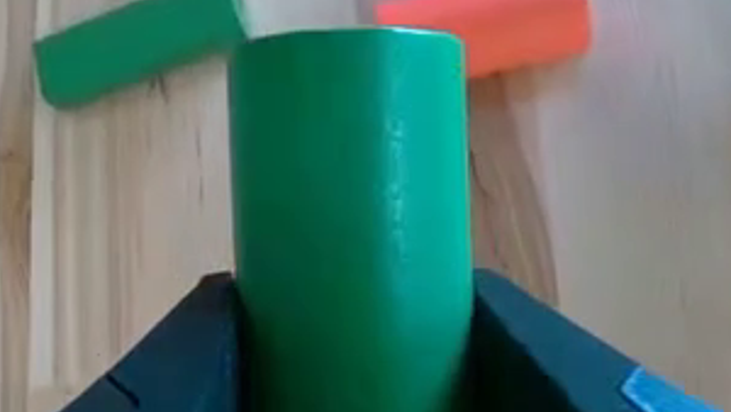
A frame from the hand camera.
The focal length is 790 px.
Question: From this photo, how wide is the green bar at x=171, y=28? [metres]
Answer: 0.026

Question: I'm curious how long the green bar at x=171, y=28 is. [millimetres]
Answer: 76

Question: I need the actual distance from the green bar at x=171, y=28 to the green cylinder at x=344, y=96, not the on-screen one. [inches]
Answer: 7.5

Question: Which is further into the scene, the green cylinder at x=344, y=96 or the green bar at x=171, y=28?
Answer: green bar

